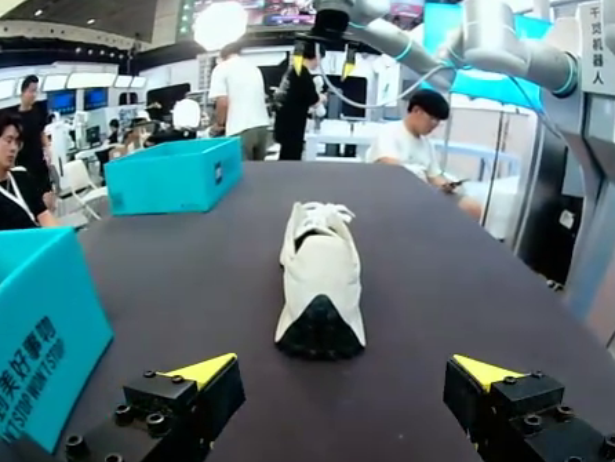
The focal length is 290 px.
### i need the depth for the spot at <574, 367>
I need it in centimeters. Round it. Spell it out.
twenty centimetres

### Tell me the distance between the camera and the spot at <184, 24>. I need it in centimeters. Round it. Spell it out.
four hundred fifty-five centimetres

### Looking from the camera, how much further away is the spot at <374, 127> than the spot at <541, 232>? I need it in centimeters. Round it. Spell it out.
seventy-two centimetres

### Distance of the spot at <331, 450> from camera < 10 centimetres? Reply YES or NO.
NO

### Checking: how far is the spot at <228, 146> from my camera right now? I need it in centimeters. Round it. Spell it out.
seventy-nine centimetres

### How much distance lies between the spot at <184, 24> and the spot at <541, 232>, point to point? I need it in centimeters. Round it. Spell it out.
six hundred eighty-one centimetres

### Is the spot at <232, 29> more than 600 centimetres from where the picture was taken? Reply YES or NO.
NO

